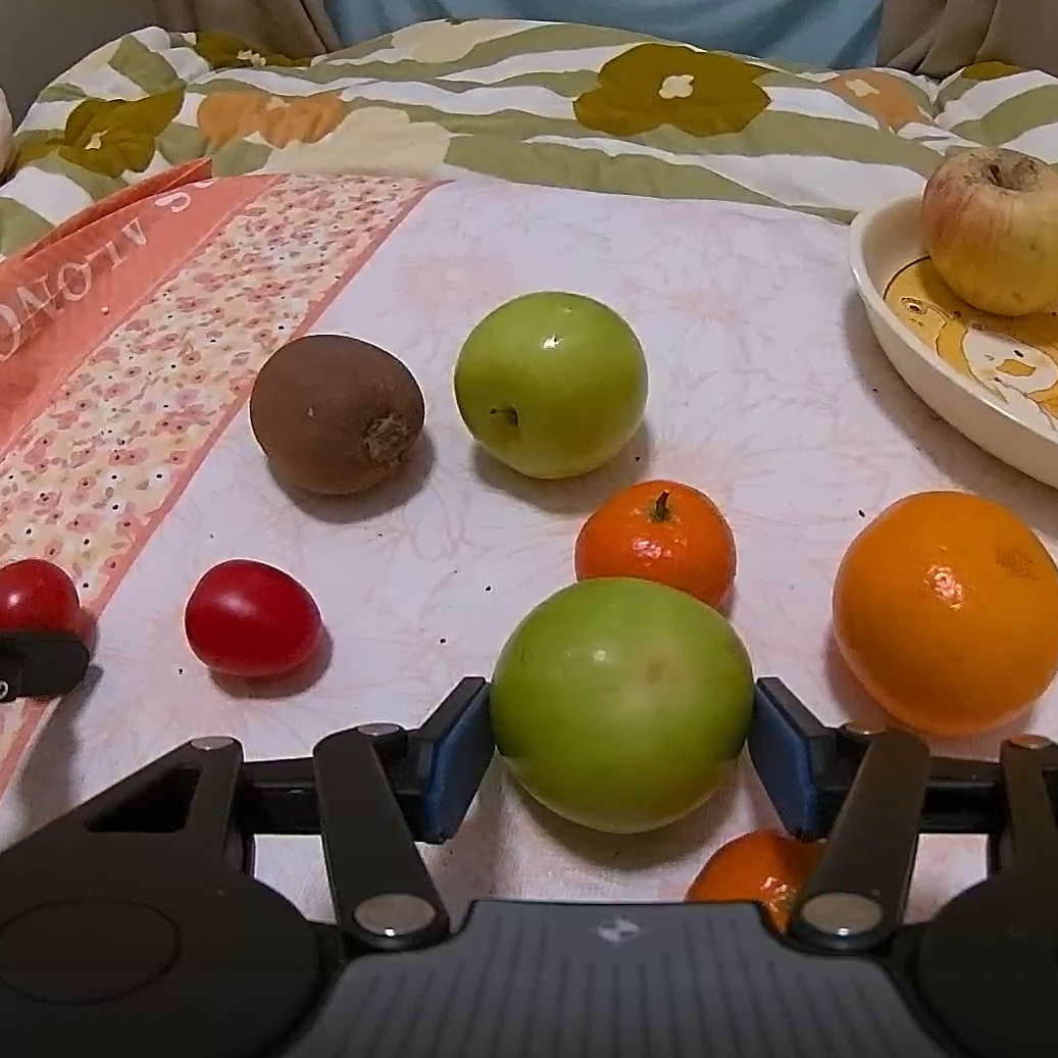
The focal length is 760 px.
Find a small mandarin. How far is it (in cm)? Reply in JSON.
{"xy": [656, 542], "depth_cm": 17.9}
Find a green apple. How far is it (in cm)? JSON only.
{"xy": [620, 698], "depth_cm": 12.0}
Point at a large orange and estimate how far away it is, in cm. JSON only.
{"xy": [952, 611], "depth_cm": 15.1}
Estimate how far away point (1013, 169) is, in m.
0.26
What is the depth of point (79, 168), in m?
0.74
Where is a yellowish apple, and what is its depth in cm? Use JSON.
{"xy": [1005, 231], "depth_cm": 24.6}
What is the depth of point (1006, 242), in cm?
24.8
